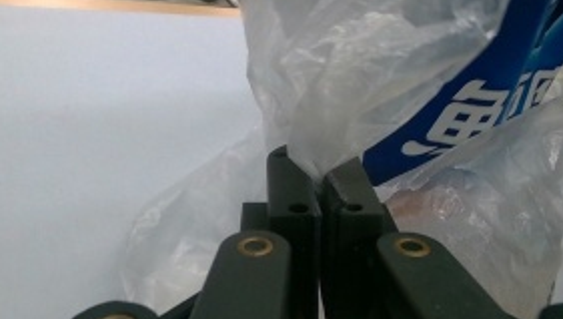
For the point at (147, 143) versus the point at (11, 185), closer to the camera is the point at (11, 185).
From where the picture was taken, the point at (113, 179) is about 28.5 centimeters away.
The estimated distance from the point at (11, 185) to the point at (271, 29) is 21.6 centimeters.
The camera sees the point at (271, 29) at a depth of 11.7 centimeters.
